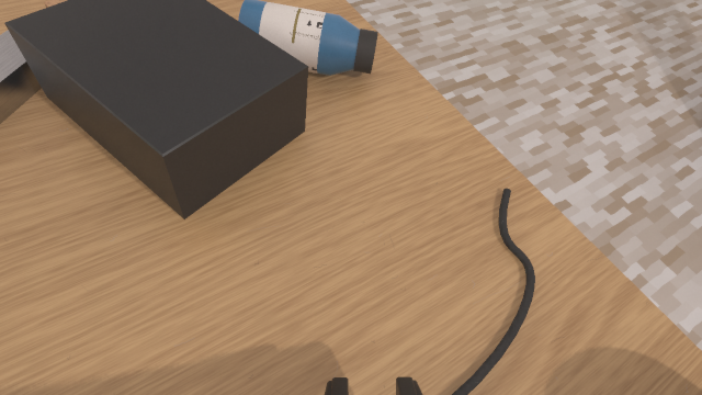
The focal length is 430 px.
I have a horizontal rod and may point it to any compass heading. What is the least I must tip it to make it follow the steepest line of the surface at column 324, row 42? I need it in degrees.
52
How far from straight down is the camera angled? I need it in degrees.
37
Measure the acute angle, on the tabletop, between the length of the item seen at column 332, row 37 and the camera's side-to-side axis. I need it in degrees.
7
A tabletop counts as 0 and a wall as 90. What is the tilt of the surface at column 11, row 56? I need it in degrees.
0
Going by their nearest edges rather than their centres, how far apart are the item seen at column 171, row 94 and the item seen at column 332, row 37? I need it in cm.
1.1
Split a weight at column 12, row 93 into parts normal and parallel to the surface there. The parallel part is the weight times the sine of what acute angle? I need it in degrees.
90
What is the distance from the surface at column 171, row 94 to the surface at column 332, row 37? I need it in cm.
12.3
